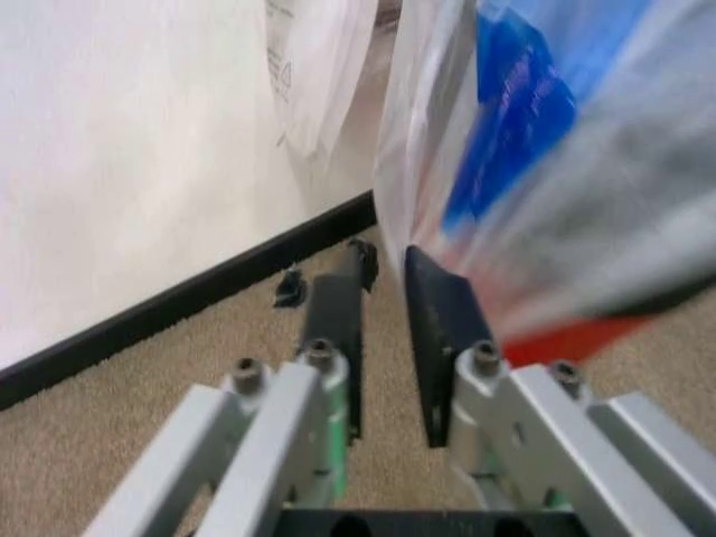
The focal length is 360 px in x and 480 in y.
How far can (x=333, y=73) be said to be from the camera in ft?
1.044

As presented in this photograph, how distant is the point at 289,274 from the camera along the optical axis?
1.856 feet

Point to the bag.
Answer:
[558,168]

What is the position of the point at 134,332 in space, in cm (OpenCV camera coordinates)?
(-32.0, 6.4, 52.0)

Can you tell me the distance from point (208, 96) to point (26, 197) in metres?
0.204

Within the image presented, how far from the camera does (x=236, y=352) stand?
1.685ft

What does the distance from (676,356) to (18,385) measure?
0.855m

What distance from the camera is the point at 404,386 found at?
0.466 metres

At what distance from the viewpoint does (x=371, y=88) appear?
467 millimetres

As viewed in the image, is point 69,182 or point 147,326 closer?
point 69,182

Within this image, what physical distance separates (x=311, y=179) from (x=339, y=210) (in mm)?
66

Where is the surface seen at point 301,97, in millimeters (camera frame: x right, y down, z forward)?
(-52, -125, 342)

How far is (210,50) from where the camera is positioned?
0.377 m

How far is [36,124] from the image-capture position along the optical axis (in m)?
0.348

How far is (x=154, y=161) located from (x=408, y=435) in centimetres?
38.2

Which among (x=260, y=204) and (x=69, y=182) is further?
(x=260, y=204)

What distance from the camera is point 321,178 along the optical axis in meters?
0.522
